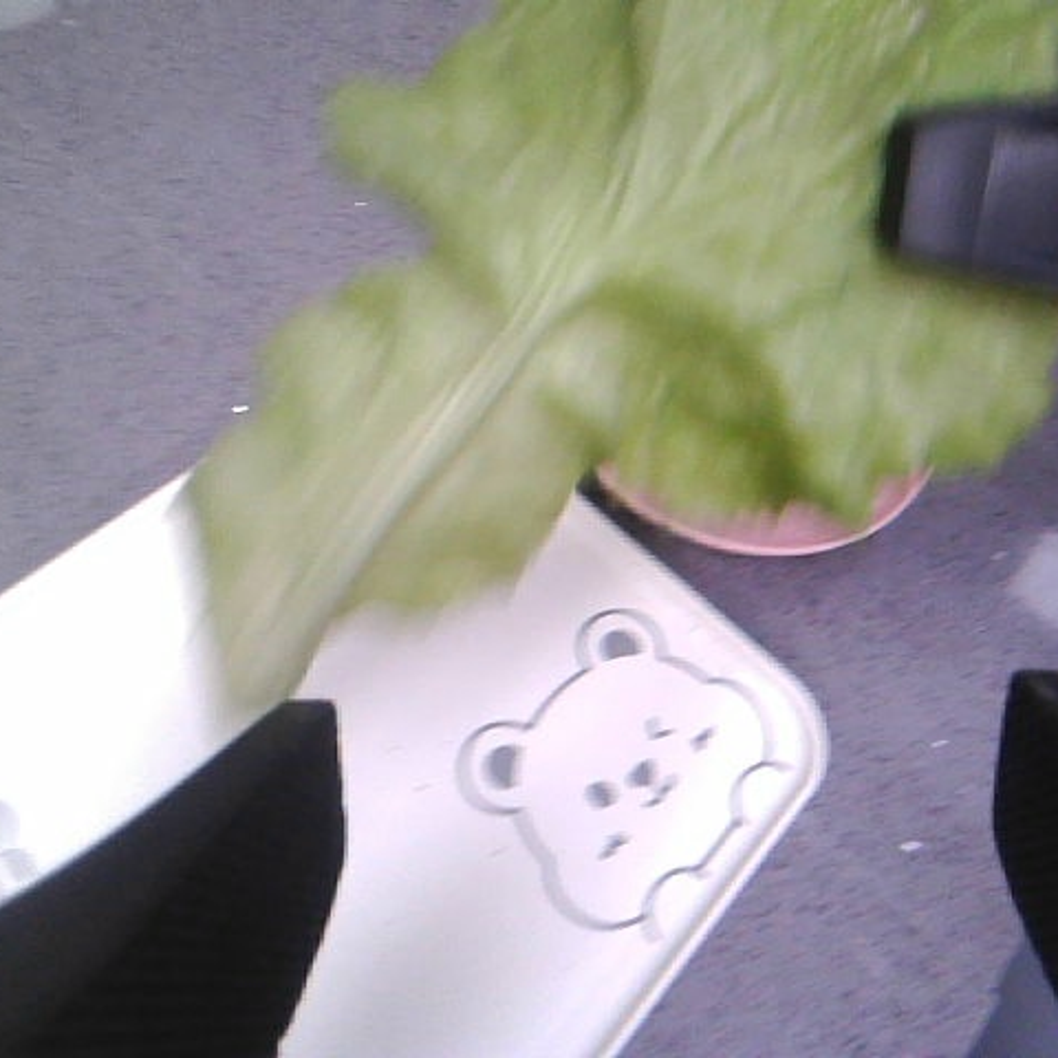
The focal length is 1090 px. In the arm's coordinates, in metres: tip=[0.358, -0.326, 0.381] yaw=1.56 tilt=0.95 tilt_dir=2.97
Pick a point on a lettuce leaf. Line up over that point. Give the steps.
Lettuce leaf: at (653, 287)
Where the gripper would land: (444, 1028)
Gap right in the image ~ 0.002 m
Gap up in the image ~ 0.086 m
Image right, in the arm's axes = (cos(yaw), sin(yaw)) = (cos(1.56), sin(1.56)) = (0.011, 1.000)
Image up, in the arm's axes = (-sin(yaw), cos(yaw)) = (-1.000, 0.011)
Move = gap right * image right + gap up * image up = 0.002 * (0.011, 1.000) + 0.086 * (-1.000, 0.011) = (-0.086, 0.003) m
Goal = tip + move = (0.358, -0.326) + (-0.086, 0.003) = (0.272, -0.323) m
Length of the move = sqrt((-0.086)**2 + 0.003**2) = 0.086 m
Lined up already (within 0.02 m)? 0.086 >= 0.02, so no
